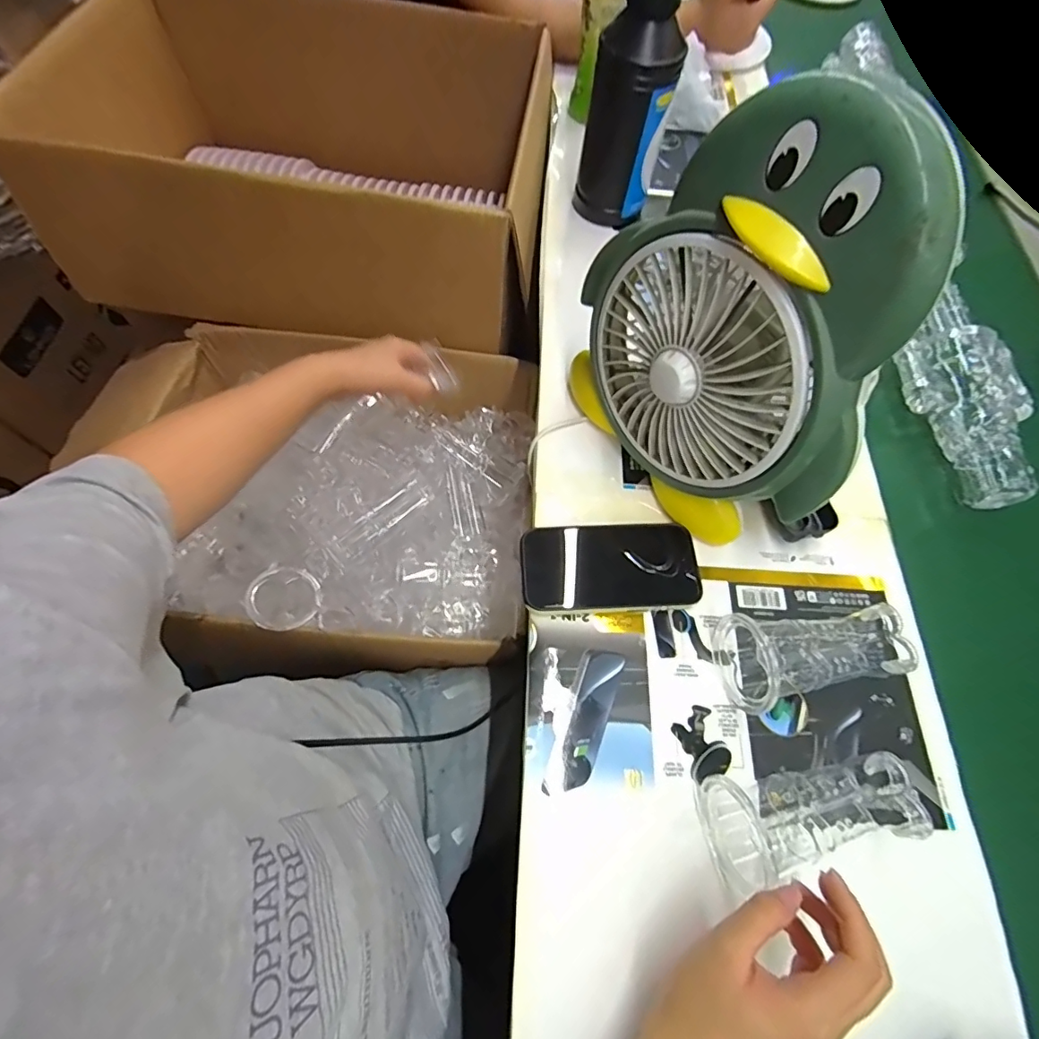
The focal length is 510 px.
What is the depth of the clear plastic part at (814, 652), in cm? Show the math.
Opposite edges: (719, 672), (901, 622)
True size ~ 15.0 cm
Size in the image = sqrt((901 - 719)**2 + (672 - 622)**2) = 189 px
Distance = focal length * true size / size in the image = 510 * 15.0 / 189 = 40.5 cm
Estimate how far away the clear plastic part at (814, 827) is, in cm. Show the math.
Opposite edges: (707, 845), (910, 776)
True size ~ 15.0 cm
Size in the image = sqrt((910 - 707)**2 + (845 - 776)**2) = 214 px
Distance = focal length * true size / size in the image = 510 * 15.0 / 214 = 35.7 cm
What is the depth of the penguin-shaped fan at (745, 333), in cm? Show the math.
Opposite edges: (944, 121), (632, 460)
True size ~ 33.9 cm
Size in the image = sqrt((944 - 632)**2 + (460 - 121)**2) = 461 px
Distance = focal length * true size / size in the image = 510 * 33.9 / 461 = 37.5 cm
